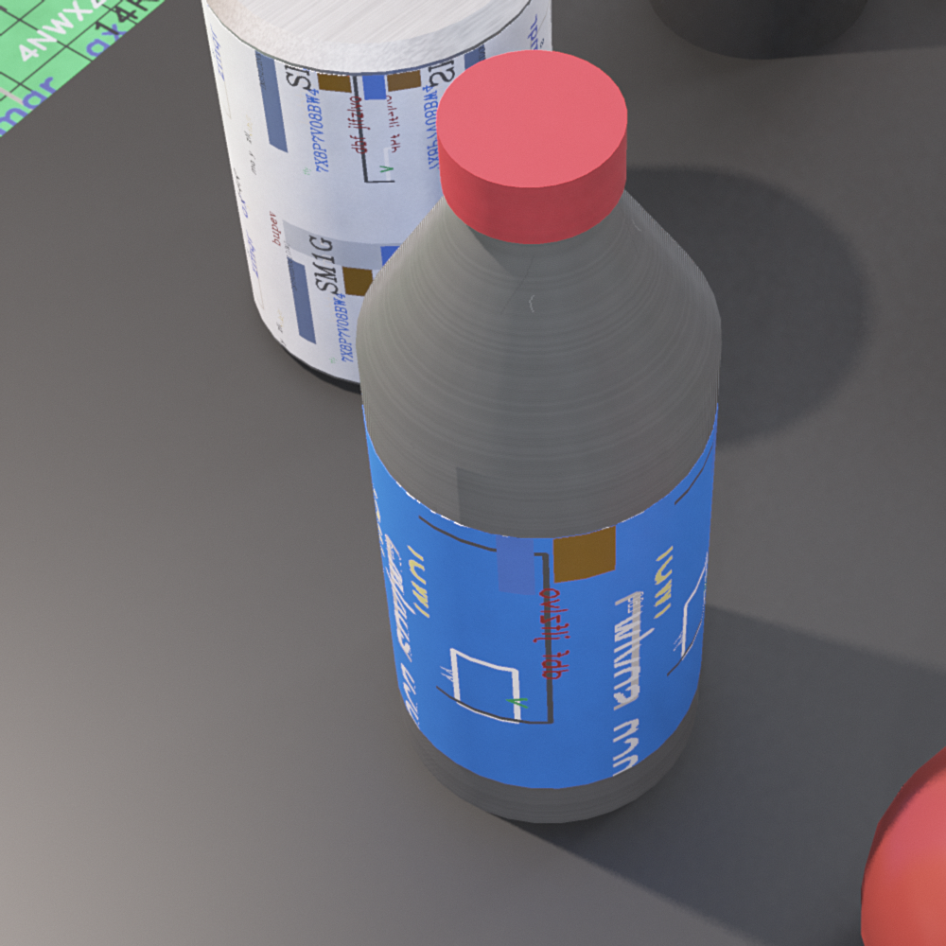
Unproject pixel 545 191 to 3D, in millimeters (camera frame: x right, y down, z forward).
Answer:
(11, -43, 370)

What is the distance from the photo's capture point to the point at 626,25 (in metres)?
0.64

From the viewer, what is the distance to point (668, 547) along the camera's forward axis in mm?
434

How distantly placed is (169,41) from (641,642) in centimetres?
26.5

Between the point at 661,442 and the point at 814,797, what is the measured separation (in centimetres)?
12.5

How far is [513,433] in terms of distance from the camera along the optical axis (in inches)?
15.70

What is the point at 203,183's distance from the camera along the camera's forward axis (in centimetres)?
61.1

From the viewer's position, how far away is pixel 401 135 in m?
0.50

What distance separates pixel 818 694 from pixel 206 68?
0.24 m

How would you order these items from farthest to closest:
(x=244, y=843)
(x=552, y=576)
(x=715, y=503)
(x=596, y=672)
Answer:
(x=715, y=503) → (x=244, y=843) → (x=596, y=672) → (x=552, y=576)

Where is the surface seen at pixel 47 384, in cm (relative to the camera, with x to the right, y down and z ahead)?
(-10.1, -2.1, 57.4)

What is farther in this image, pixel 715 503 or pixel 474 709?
pixel 715 503

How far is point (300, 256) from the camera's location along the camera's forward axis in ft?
1.76

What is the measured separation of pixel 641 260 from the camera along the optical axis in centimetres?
39.7

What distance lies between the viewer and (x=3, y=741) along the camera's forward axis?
0.52 meters

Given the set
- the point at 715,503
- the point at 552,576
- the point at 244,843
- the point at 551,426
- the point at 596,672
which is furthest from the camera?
the point at 715,503

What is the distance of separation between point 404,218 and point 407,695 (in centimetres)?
10.3

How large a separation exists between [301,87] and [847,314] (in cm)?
15.7

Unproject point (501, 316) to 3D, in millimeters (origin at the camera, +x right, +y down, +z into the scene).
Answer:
(5, -25, 391)

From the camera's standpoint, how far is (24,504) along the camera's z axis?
0.55m

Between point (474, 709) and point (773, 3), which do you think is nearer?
point (474, 709)
